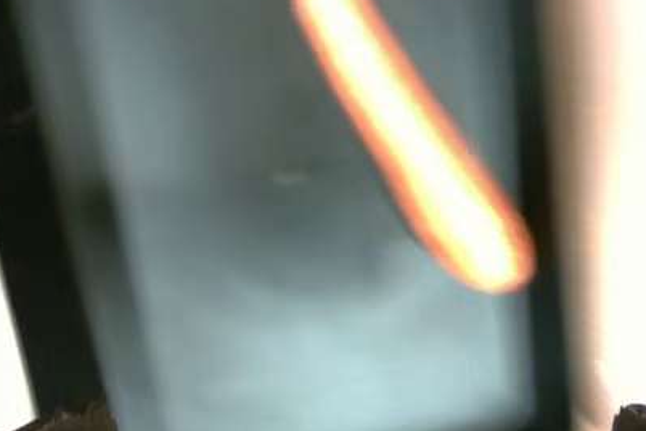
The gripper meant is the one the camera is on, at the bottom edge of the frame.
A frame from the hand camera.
Operator: Project the fingertip-to-black tray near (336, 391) vector onto the approach axis: how long is it (centimetres)? No need to be exact. Leave out the unit.
Robot: 10
Operator: How far must the arm move sideways so the gripper is aligned with the black tray (centimetres)? No need to be exact. Leave out the unit. Positive means right.
Robot: -1
